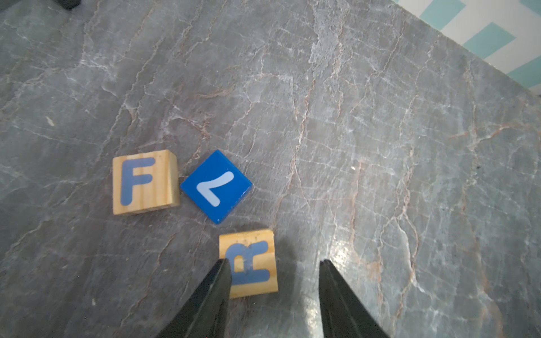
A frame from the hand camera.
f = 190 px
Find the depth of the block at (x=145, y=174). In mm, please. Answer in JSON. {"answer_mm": 105}
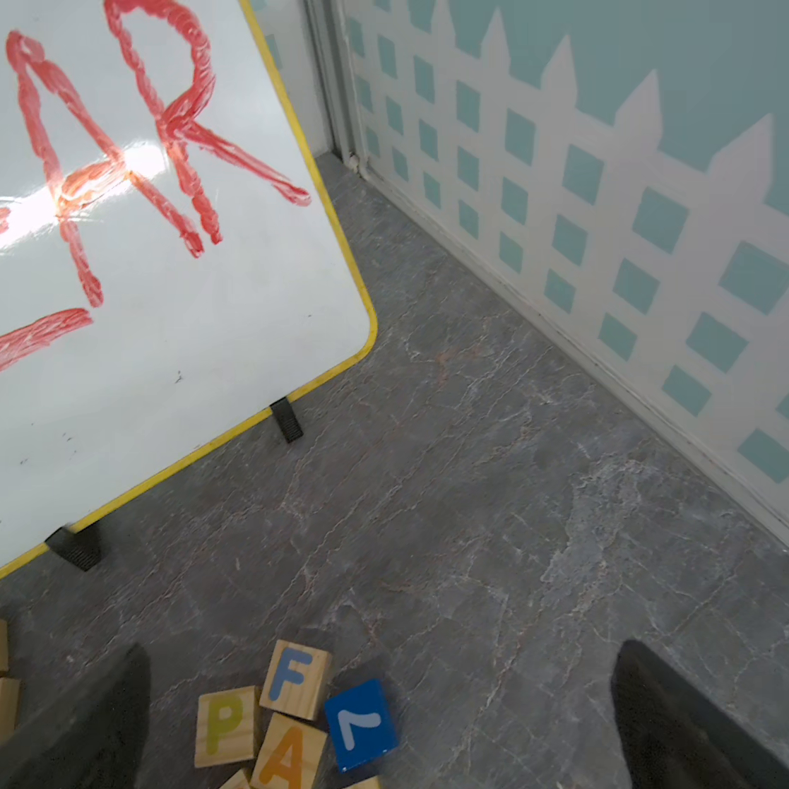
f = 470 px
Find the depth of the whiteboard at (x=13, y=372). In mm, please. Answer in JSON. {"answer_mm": 274}
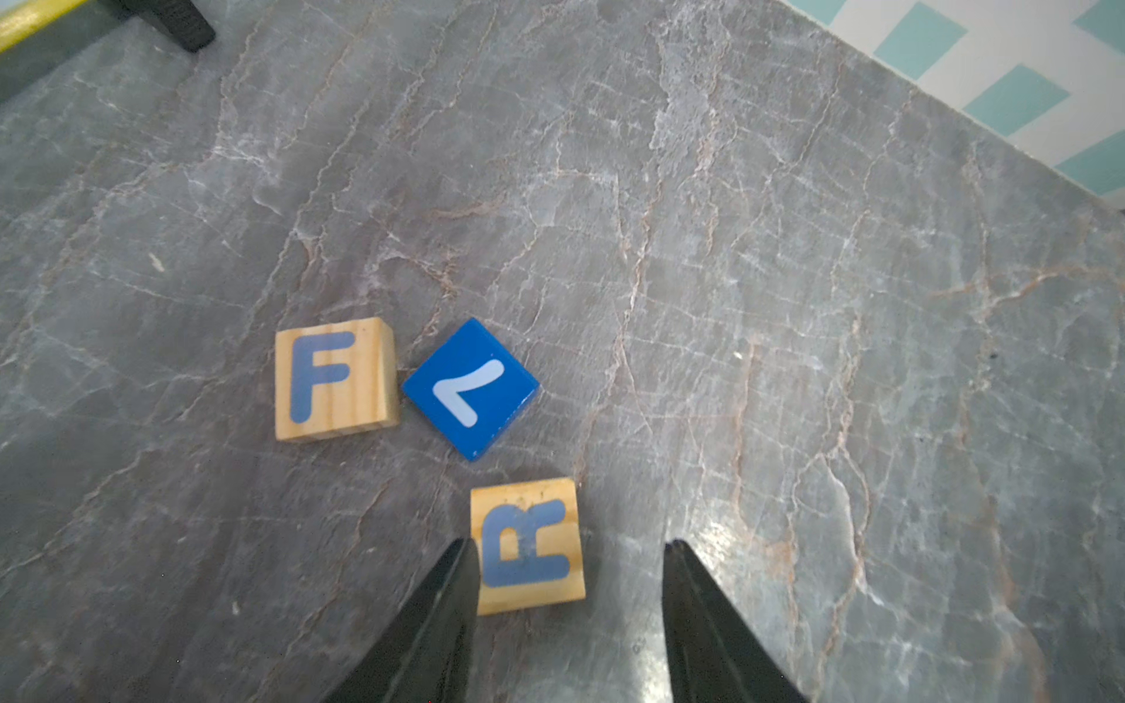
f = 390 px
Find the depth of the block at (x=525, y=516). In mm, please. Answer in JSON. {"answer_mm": 109}
